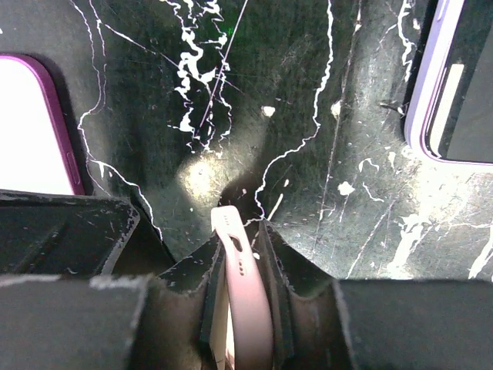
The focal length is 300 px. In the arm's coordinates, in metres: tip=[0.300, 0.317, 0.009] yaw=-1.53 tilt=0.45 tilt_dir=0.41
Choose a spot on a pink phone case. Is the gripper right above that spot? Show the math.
Pink phone case: at (29, 63)
Where the gripper would land: (247, 224)
Offset right in the picture ≈ -0.089 m
Offset up in the picture ≈ 0.076 m
Picture right, in the arm's axes = (cos(yaw), sin(yaw)) = (cos(-1.53), sin(-1.53)) = (0.041, -0.999)
Picture up, in the arm's axes = (-sin(yaw), cos(yaw)) = (0.999, 0.041)
Move = offset right × picture right + offset up × picture up = -0.089 × (0.041, -0.999) + 0.076 × (0.999, 0.041) = (0.072, 0.092) m
Target = tip + move = (0.300, 0.317) + (0.072, 0.092) = (0.372, 0.409) m
Distance to move = √(0.072² + 0.092²) = 0.117 m
Lined up (within 0.02 m)? 0.117 ≥ 0.02, so no
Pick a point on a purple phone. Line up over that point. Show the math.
Purple phone: at (38, 163)
Where the gripper would land: (247, 224)
Offset right in the picture ≈ -0.101 m
Offset up in the picture ≈ 0.030 m
Picture right, in the arm's axes = (cos(yaw), sin(yaw)) = (cos(-1.53), sin(-1.53)) = (0.041, -0.999)
Picture up, in the arm's axes = (-sin(yaw), cos(yaw)) = (0.999, 0.041)
Move = offset right × picture right + offset up × picture up = -0.101 × (0.041, -0.999) + 0.030 × (0.999, 0.041) = (0.026, 0.102) m
Target = tip + move = (0.300, 0.317) + (0.026, 0.102) = (0.326, 0.419) m
Distance to move = √(0.026² + 0.102²) = 0.105 m
Lined up already (within 0.02 m)? 0.105 ≥ 0.02, so no
